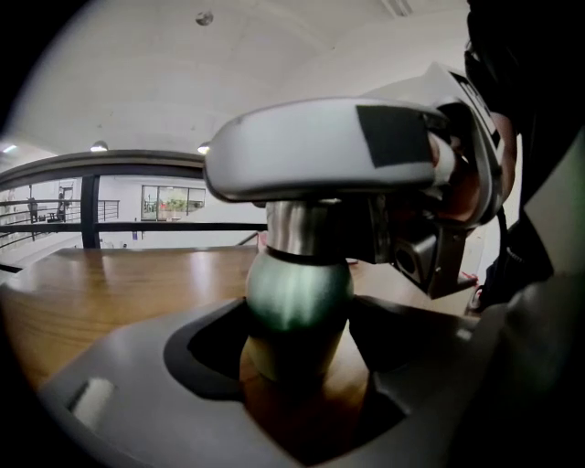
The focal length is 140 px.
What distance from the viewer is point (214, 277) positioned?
0.219m

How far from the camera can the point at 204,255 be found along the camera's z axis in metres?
0.309

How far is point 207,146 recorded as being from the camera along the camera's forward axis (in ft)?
8.602

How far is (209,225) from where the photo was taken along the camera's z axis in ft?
1.458

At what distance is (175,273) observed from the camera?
0.199 metres

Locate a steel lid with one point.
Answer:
(295, 228)

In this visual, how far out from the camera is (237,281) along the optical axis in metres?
0.223

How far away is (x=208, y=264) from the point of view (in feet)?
0.871

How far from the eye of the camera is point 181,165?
0.329m

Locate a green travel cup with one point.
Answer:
(297, 291)
